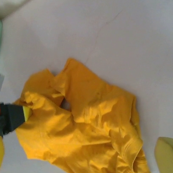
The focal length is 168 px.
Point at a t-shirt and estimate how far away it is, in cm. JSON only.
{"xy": [86, 127], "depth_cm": 36.5}
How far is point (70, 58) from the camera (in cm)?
44.4
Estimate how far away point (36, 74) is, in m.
0.487
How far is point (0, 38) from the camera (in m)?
0.687
